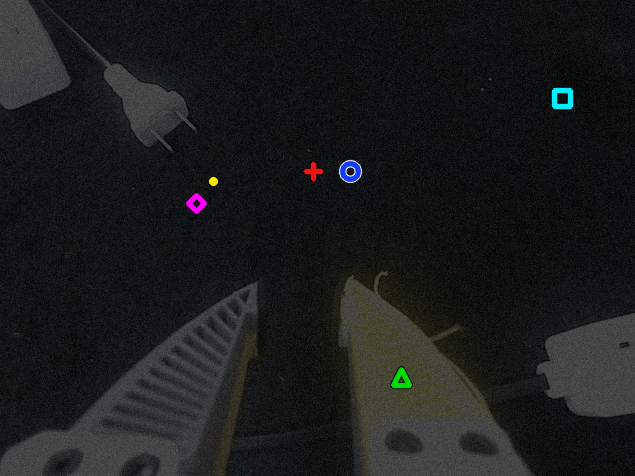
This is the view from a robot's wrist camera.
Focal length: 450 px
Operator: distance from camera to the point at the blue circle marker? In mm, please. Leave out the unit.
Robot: 195
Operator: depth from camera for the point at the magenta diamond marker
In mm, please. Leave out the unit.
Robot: 188
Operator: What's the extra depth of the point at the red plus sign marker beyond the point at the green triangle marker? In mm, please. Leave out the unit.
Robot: 95
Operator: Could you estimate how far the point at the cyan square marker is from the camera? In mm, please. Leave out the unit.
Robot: 212
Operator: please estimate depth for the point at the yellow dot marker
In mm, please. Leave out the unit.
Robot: 192
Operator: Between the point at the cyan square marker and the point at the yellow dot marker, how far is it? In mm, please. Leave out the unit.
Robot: 165
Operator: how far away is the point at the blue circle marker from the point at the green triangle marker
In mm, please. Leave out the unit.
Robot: 111
